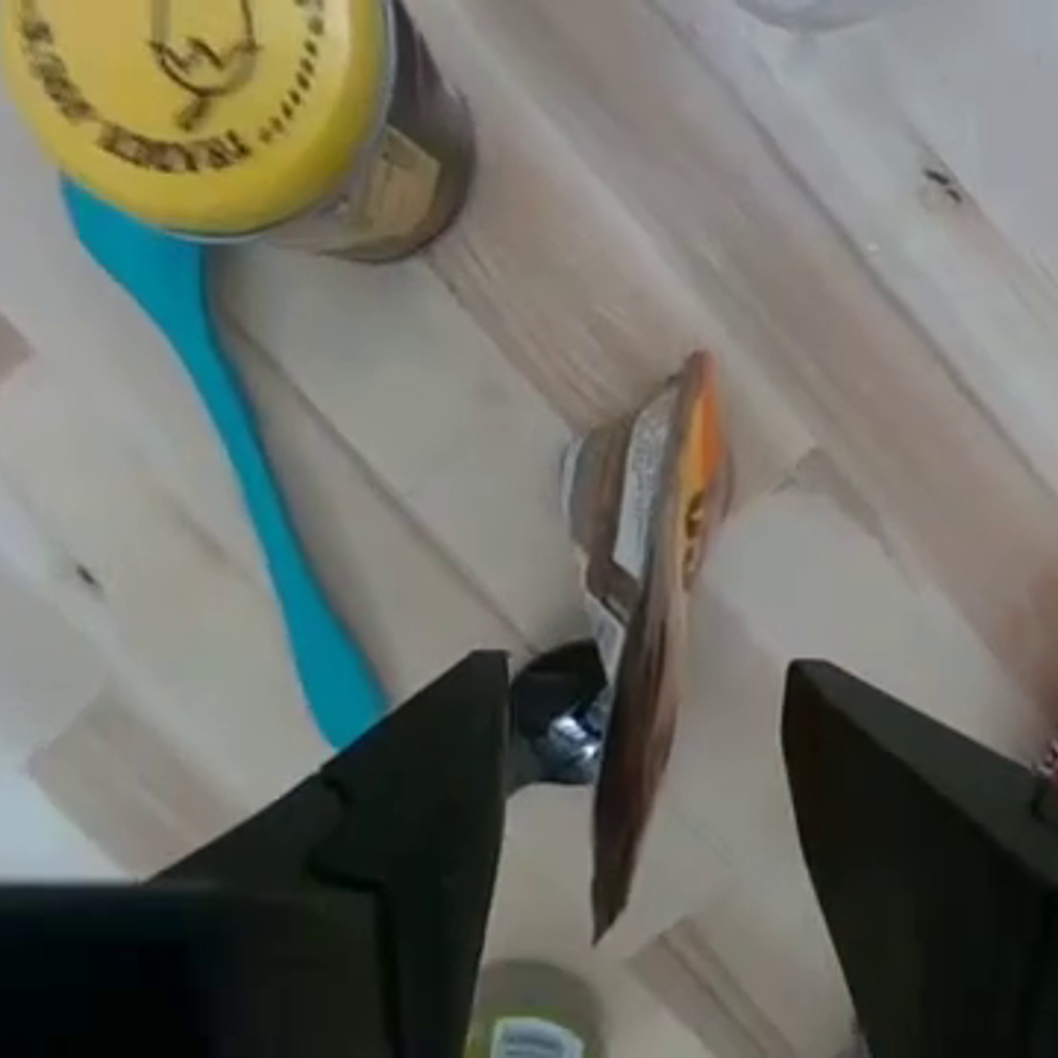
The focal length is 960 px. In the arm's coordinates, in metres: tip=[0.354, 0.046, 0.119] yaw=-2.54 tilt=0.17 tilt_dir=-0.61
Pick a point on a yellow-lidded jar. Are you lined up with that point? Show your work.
Yellow-lidded jar: pixel (245, 116)
Going straight down, the gripper lands at: (638, 505)
Error right in the image ≈ -0.053 m
Error up in the image ≈ 0.068 m
Image right, in the arm's axes = (cos(yaw), sin(yaw)) = (cos(-2.54), sin(-2.54)) = (-0.824, -0.566)
Image up, in the arm's axes = (-sin(yaw), cos(yaw)) = (0.566, -0.824)
Move = error right × image right + error up × image up = -0.053 × (-0.824, -0.566) + 0.068 × (0.566, -0.824) = (0.082, -0.026) m
Target = tip + move = (0.354, 0.046) + (0.082, -0.026) = (0.436, 0.020) m
Distance to move = √(0.082² + (-0.026)²) = 0.086 m
Lined up (within 0.02 m)? 0.086 ≥ 0.02, so no
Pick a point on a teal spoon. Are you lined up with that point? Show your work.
Teal spoon: pixel (154, 263)
Going straight down, the gripper lands at: (638, 505)
Error right in the image ≈ -0.112 m
Error up in the image ≈ 0.058 m
Image right, in the arm's axes = (cos(yaw), sin(yaw)) = (cos(-2.54), sin(-2.54)) = (-0.824, -0.566)
Image up, in the arm's axes = (-sin(yaw), cos(yaw)) = (0.566, -0.824)
Move = error right × image right + error up × image up = -0.112 × (-0.824, -0.566) + 0.058 × (0.566, -0.824) = (0.125, 0.016) m
Target = tip + move = (0.354, 0.046) + (0.125, 0.016) = (0.479, 0.062) m
Distance to move = √(0.125² + 0.016²) = 0.126 m
Lined up (within 0.02 m)? 0.126 ≥ 0.02, so no
